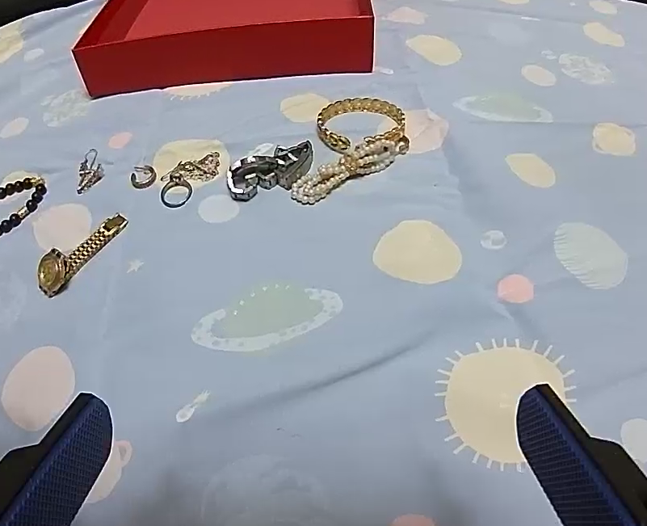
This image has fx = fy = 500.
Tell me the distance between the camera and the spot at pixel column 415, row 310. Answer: 242 millimeters
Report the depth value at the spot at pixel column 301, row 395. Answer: 219 millimeters
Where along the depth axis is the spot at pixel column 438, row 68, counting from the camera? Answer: 368 millimeters
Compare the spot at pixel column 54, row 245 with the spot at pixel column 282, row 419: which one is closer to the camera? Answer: the spot at pixel column 282, row 419
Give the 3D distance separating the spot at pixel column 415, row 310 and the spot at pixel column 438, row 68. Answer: 223 millimeters
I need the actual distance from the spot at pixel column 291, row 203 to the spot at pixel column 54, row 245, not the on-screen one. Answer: 153 millimeters
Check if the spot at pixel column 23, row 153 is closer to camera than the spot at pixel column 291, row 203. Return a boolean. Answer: false
